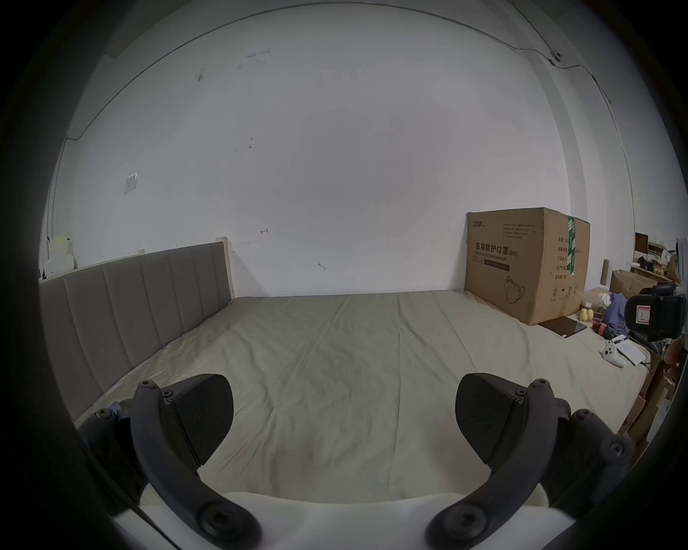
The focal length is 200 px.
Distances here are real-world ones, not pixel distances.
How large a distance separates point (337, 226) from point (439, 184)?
0.675 metres

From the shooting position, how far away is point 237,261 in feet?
3.770

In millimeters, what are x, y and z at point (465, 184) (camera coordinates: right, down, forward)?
(768, -576, 1061)

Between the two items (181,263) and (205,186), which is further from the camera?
(205,186)

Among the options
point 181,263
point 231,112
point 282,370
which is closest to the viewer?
point 282,370

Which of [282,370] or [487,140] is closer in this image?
[282,370]

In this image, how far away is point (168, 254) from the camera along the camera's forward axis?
61.6cm

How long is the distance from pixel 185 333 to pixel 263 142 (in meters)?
1.117

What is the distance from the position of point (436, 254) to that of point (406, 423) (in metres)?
1.040

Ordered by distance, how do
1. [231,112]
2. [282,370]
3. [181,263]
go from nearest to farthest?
[282,370]
[181,263]
[231,112]

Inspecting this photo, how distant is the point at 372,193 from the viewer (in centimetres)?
108.1

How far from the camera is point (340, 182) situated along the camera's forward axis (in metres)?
1.065

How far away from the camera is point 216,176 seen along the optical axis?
1029 millimetres

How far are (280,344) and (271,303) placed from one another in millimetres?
443

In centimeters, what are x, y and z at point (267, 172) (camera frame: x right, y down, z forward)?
(-45.4, -60.6, 104.0)

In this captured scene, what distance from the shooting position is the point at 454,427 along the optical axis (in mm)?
285

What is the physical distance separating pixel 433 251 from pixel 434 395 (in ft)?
3.091

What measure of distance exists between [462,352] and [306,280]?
903mm

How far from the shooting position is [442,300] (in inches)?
39.34

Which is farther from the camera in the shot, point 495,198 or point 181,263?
point 495,198

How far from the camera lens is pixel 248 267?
1.159m

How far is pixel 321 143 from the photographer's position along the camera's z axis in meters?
1.008

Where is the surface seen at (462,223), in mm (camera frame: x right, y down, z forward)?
(745, -329, 1118)
